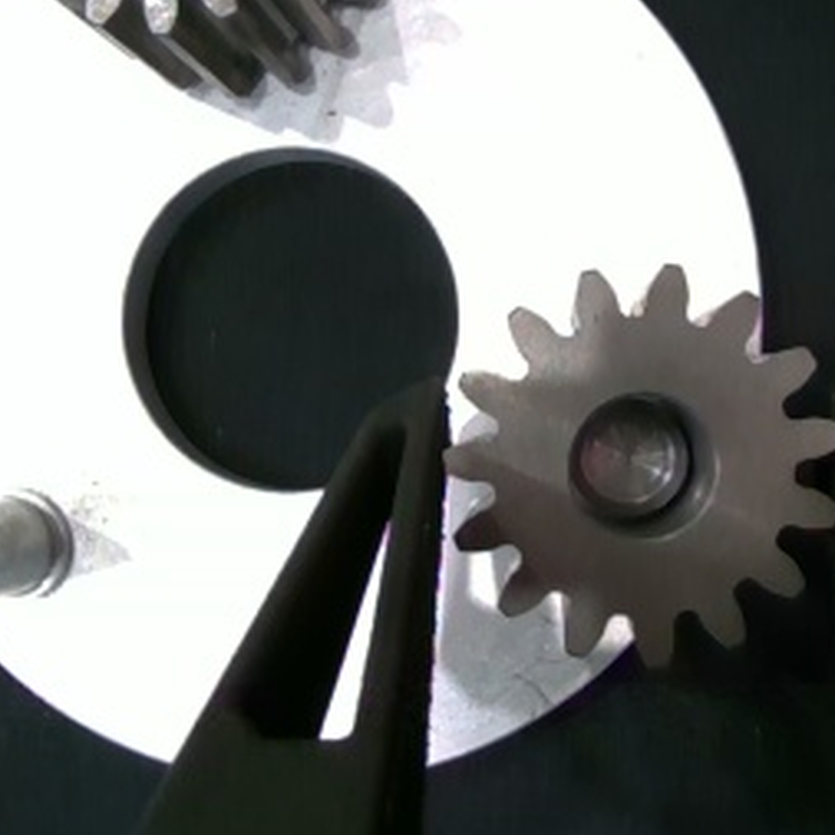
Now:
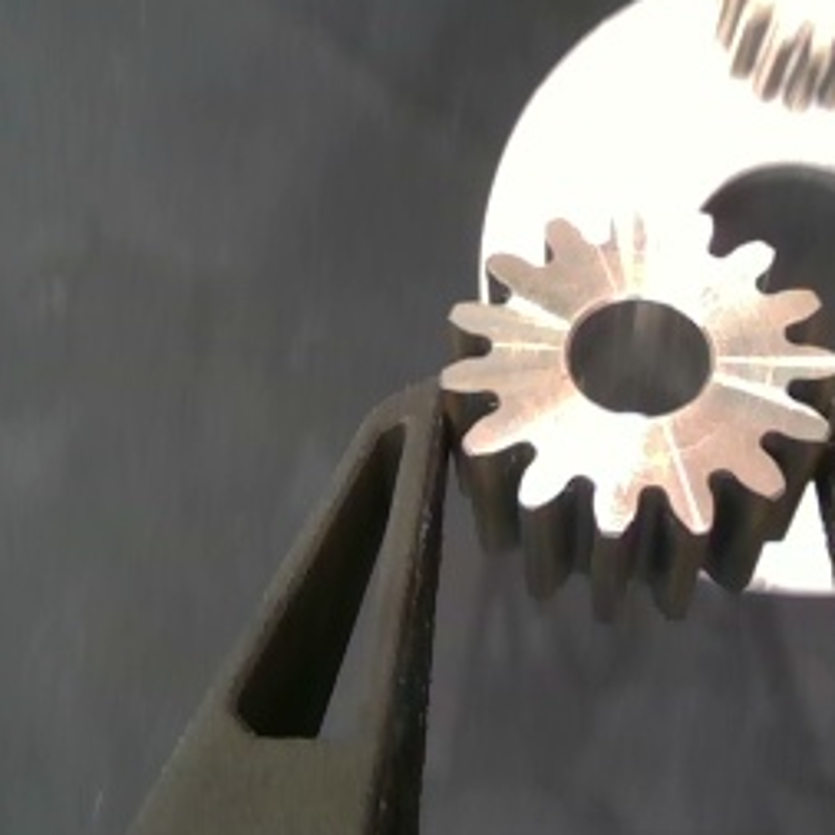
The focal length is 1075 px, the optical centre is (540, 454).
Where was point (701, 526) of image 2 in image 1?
moved
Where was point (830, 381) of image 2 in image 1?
moved
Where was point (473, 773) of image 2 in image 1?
out of view
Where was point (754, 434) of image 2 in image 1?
moved
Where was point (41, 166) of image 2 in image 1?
out of view
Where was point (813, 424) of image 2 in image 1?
on the gripper
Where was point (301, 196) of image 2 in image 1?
out of view
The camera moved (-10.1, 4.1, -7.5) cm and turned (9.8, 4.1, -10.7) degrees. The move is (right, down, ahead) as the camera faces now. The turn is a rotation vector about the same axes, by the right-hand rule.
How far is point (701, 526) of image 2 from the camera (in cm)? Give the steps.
In image 1: it moved, so can't triangulate
Depth ≈ 10.4 cm
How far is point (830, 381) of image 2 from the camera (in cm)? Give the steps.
In image 1: it moved, so can't triangulate
Depth ≈ 11.1 cm
